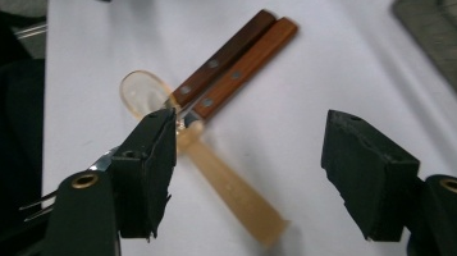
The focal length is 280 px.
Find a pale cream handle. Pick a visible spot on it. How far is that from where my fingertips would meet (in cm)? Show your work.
Where the fingertips would meet: at (244, 123), depth ≈ 11.2 cm
Pale cream handle: at (265, 224), depth ≈ 13.7 cm
Ahead = object depth - fingertip depth = 13.7 - 11.2 = 2.5 cm
Right of the fingertips ≈ 1.2 cm
Down from the fingertips ≈ 5.1 cm
Straight-line distance = √(ahead² + right² + down²) = √(2.5² + 1.2² + 5.1²) = 5.8 cm
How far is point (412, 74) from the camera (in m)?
0.179
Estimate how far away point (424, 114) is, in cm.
16.7
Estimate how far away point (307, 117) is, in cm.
17.5
